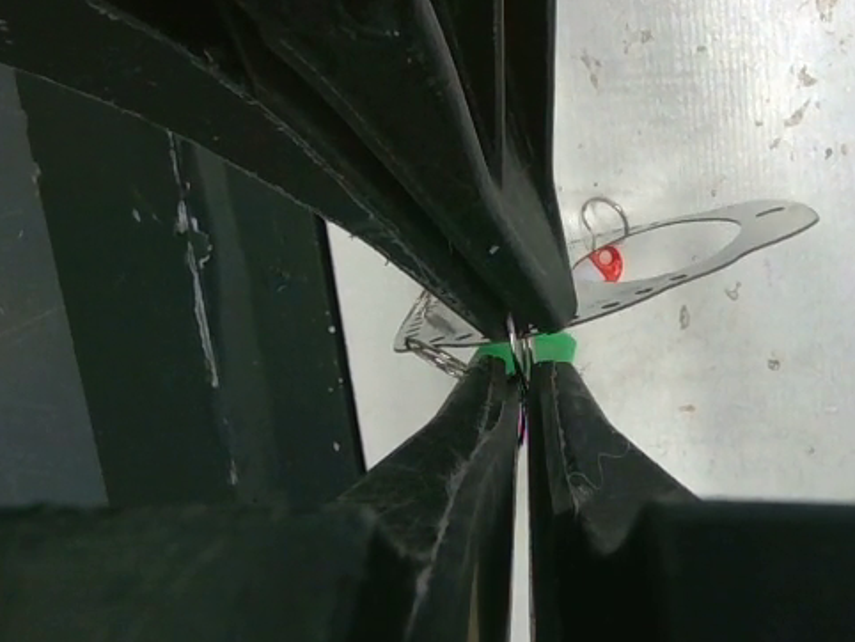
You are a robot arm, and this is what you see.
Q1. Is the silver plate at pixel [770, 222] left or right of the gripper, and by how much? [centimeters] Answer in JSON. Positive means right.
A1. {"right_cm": 10.4}

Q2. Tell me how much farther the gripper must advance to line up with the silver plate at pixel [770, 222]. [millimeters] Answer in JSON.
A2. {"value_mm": 148}

